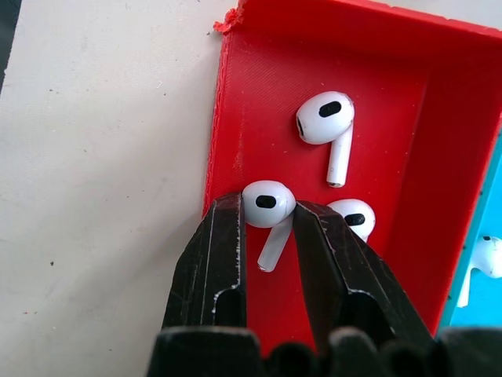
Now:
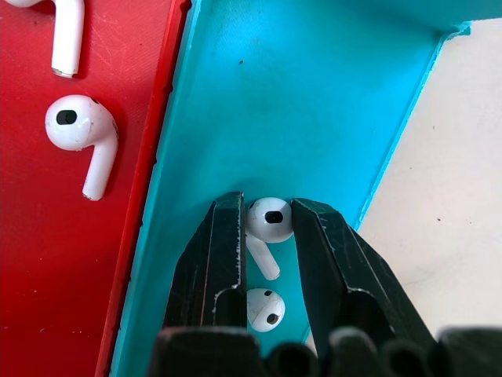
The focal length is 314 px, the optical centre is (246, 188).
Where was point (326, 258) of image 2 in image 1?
on the gripper
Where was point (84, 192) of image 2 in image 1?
hidden
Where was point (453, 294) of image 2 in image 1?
out of view
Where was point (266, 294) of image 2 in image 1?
hidden
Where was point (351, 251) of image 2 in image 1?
on the gripper
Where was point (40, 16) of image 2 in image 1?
[316, 148]
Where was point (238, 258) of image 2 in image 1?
on the gripper
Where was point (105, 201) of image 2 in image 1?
hidden
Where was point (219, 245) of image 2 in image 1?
on the gripper
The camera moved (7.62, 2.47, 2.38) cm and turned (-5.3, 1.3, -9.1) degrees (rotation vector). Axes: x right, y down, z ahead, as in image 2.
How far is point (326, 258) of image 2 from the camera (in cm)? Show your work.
Same point in image 1: it moves with the camera, so can't triangulate
Depth ≈ 6.8 cm
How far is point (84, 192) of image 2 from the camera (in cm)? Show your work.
Same point in image 1: hidden, so can't triangulate
Depth ≈ 9.2 cm
